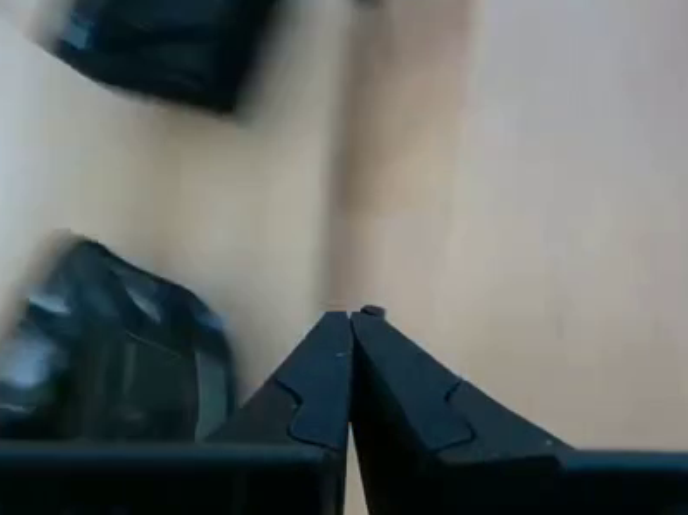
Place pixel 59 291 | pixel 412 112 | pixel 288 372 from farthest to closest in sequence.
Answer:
pixel 412 112, pixel 59 291, pixel 288 372

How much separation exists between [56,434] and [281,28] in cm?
15.2

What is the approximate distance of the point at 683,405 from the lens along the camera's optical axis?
0.186m

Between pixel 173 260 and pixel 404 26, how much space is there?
137mm

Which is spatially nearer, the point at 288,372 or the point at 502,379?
the point at 288,372

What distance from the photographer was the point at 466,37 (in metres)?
0.226

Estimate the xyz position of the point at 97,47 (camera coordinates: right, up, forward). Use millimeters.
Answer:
(-79, 67, 169)

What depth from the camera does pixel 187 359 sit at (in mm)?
174

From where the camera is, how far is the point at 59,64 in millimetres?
215

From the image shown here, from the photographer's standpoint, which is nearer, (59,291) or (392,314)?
(59,291)

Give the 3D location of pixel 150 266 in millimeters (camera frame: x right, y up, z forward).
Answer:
(-68, -3, 192)

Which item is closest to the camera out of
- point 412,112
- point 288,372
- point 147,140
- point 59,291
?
point 288,372

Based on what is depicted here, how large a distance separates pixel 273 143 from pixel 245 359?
0.237 feet

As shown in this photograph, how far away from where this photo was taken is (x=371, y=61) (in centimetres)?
23.6

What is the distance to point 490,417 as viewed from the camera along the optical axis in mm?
66

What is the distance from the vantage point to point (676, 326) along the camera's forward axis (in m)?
0.191

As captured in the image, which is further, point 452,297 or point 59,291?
point 452,297

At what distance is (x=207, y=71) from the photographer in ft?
0.569

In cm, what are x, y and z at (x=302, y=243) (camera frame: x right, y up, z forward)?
(-1.4, 0.4, 17.8)

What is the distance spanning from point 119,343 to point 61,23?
0.103 meters

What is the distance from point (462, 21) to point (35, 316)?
0.194 metres

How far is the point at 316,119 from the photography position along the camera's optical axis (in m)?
0.184

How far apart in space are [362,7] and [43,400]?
19.8 centimetres
